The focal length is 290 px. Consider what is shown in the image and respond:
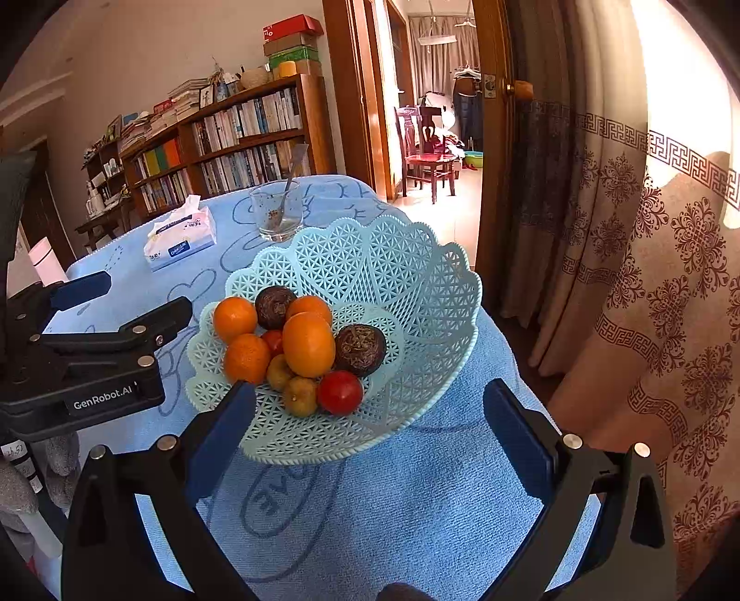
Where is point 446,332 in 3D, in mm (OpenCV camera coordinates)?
(51, 19, 179)

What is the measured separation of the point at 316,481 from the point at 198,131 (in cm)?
175.6

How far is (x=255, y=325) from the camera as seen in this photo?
0.212 m

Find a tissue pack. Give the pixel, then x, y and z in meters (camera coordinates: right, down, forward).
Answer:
[181,238], at (-0.294, -0.102, 0.372)

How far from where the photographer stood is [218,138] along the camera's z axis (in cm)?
119.3

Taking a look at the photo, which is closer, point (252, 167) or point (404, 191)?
point (252, 167)

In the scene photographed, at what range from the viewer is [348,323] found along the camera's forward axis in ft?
0.776

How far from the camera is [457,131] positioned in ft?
12.072

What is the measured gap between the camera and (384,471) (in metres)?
0.145

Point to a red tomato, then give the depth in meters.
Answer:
[340, 392], 0.167 meters

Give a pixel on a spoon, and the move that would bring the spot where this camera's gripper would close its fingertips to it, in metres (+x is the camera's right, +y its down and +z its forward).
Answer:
(292, 171), offset (-0.110, -0.230, 0.248)

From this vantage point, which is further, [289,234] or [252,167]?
[252,167]

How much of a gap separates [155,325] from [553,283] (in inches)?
41.82

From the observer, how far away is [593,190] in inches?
19.39

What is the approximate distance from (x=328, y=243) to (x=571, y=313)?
0.776 m

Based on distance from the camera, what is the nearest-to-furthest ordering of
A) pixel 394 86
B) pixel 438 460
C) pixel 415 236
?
1. pixel 438 460
2. pixel 415 236
3. pixel 394 86

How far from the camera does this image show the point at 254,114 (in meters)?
1.078

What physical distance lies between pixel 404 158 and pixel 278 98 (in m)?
1.791

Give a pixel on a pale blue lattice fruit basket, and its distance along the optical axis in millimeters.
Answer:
(370, 258), 256 millimeters

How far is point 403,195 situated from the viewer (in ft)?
8.948

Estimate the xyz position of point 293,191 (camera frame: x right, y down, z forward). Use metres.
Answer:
(-0.099, -0.151, 0.356)
